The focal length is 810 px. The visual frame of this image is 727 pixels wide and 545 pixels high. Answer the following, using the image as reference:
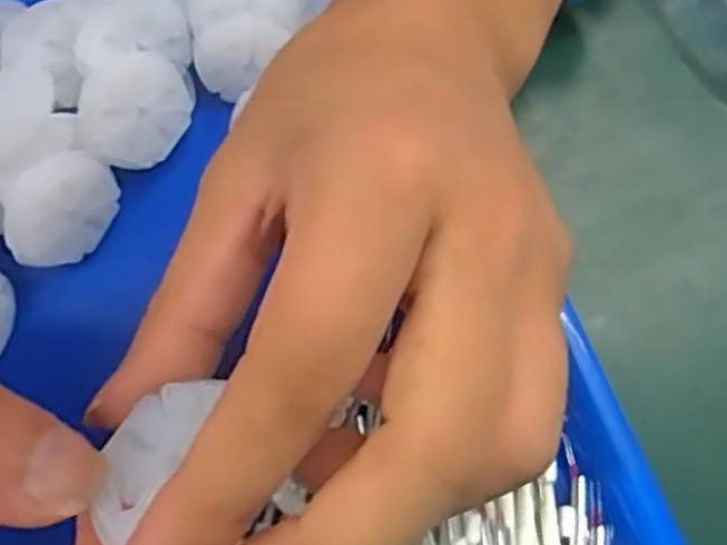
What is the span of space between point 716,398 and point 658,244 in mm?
55

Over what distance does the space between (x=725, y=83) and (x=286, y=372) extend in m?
0.231

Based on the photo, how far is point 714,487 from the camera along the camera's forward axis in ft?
0.869

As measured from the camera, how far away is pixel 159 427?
0.183 m

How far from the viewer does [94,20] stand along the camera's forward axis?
10.25 inches

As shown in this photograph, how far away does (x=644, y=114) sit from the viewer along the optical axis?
29.6cm

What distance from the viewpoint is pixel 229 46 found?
27.0 cm

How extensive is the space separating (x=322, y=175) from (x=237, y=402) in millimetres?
44

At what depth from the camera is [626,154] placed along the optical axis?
0.295 metres

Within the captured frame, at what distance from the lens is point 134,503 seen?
0.175m

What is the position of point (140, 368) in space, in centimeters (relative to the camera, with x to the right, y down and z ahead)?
(-4.8, 2.0, 18.9)

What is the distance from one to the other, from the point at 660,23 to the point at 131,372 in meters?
0.231

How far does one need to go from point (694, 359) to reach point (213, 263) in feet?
0.554

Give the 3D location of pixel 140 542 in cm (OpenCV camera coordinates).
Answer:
(-3.8, 4.6, 15.5)

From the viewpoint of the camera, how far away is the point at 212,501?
15.1cm

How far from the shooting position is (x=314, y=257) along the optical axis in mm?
153

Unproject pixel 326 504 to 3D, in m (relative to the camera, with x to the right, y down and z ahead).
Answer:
(-0.006, 0.041, 0.155)

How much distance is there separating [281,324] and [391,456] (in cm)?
3.1
